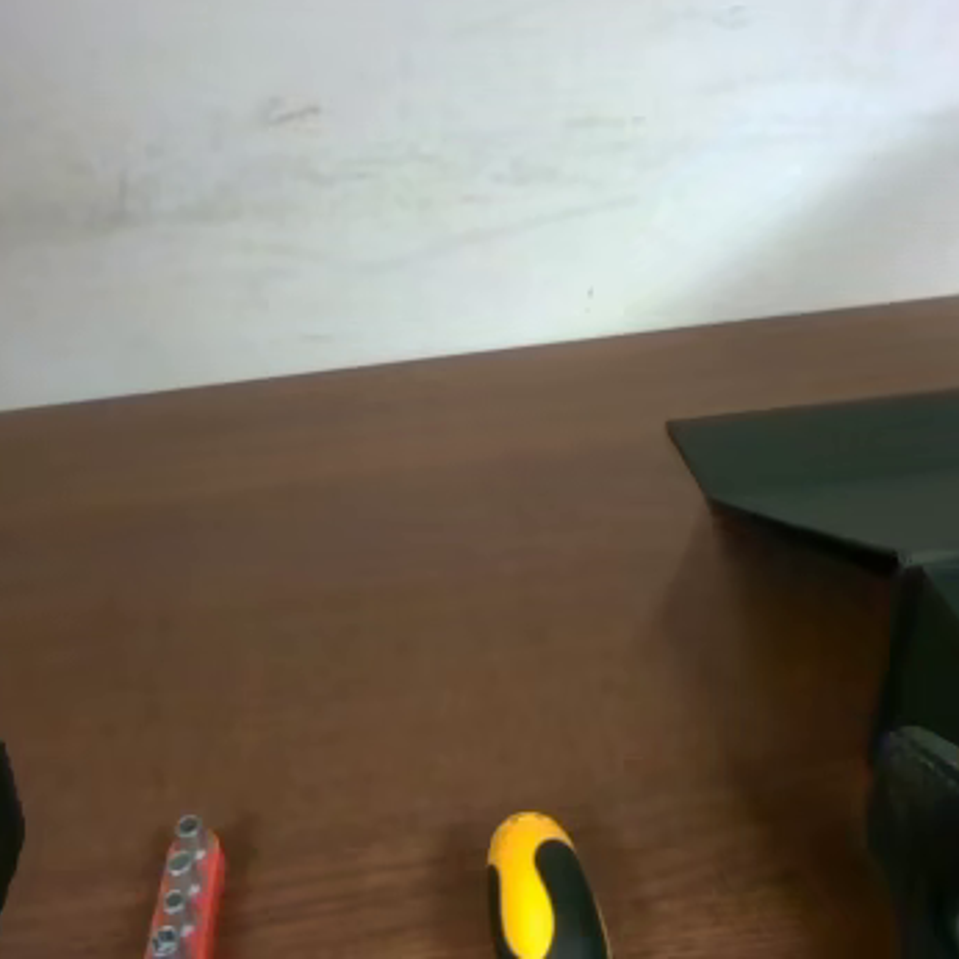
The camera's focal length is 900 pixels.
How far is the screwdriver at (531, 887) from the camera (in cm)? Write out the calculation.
Real size ≈ 2.6 cm
Opposite edges: (492, 891), (589, 883)
Size in the image = √((589 - 492)² + (891 - 883)²) = 97 px
Depth = focal length × real size / size in the image = 900 × 2.6 / 97 = 24.1 cm
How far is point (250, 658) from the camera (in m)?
0.38
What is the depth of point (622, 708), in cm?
33.6
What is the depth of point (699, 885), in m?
0.27
